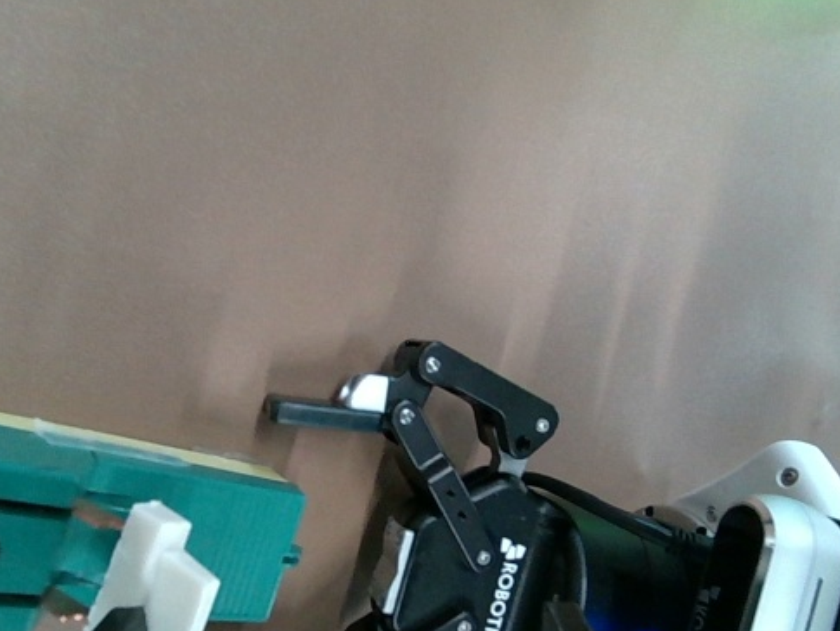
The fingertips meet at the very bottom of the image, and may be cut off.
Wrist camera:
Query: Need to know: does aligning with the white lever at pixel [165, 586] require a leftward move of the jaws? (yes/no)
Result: Yes.
